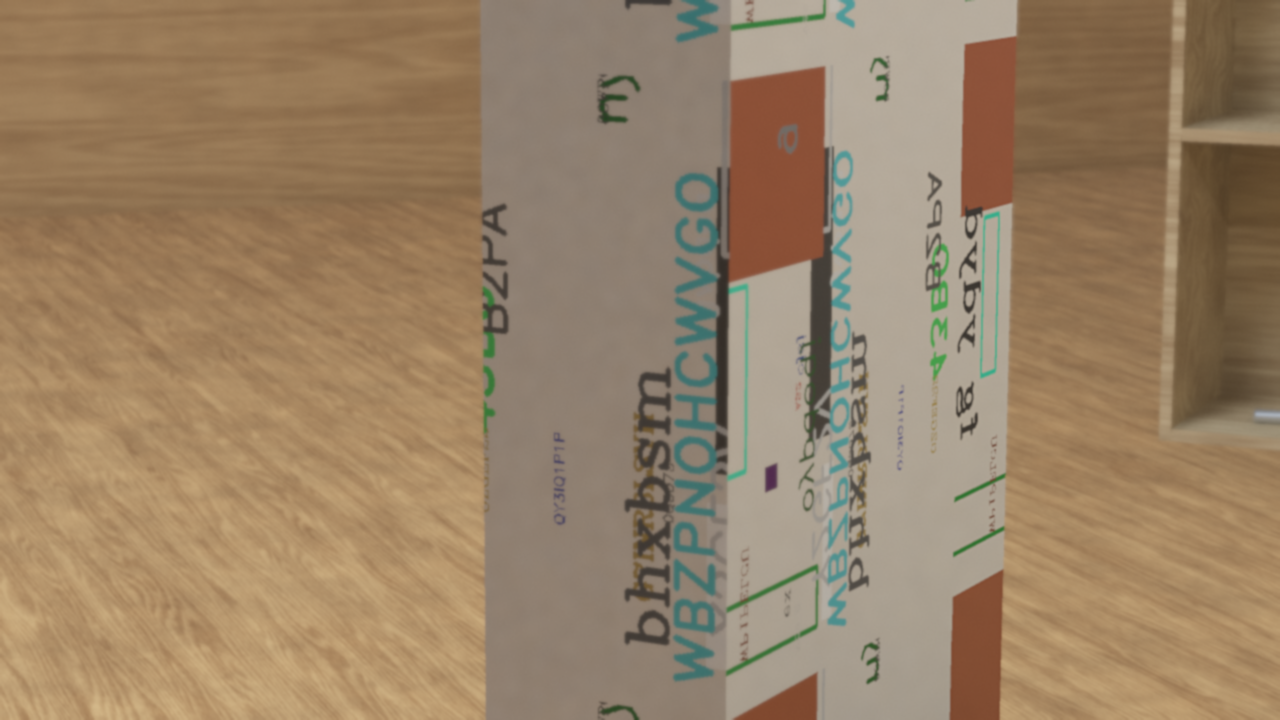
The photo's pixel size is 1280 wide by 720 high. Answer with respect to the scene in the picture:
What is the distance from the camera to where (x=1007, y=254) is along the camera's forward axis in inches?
18.96

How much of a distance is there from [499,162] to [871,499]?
7.9cm

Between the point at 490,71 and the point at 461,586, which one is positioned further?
the point at 461,586

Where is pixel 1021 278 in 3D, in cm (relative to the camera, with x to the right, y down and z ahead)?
(41.3, -8.8, 322.1)

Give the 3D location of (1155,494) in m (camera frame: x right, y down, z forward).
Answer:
(0.378, 0.099, 2.183)

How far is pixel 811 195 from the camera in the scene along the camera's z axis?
417mm

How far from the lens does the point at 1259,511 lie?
2130 mm

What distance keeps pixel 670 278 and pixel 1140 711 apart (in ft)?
4.244

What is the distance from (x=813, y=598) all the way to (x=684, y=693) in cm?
2.9

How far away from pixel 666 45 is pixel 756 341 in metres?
0.042

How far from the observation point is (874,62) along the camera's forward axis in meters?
0.431

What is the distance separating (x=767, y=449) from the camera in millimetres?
412

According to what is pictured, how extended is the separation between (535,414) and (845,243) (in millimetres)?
52

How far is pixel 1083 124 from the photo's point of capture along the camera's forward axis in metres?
4.206

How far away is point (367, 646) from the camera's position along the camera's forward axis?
5.827 feet

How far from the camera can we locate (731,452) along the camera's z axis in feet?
1.319

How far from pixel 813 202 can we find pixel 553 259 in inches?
1.49

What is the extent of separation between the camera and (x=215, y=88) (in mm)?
3762

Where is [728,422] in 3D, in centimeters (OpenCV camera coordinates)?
(1.2, 0.8, 40.0)

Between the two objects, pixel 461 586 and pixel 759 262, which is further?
pixel 461 586
